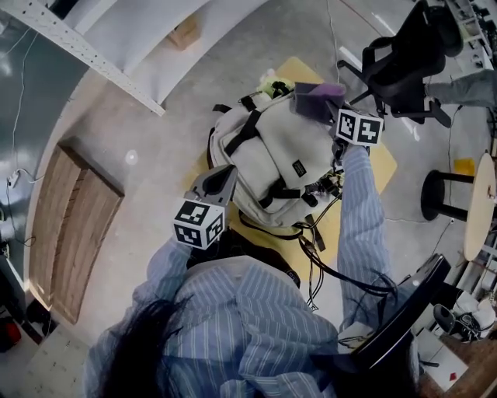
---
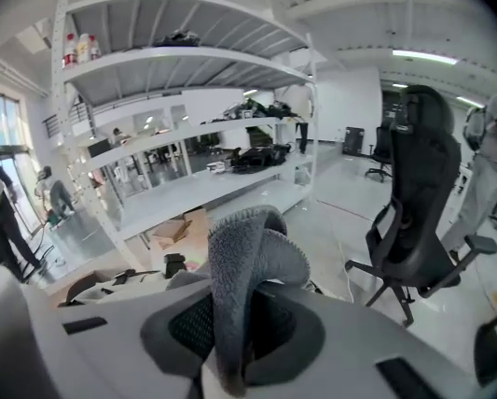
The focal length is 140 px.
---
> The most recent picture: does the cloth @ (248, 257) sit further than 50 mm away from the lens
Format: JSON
{"value": true}
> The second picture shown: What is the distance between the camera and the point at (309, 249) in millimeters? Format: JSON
{"value_mm": 1145}
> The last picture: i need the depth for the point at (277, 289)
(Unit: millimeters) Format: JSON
{"value_mm": 80}
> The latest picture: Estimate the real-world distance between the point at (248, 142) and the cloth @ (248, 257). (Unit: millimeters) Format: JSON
{"value_mm": 4130}
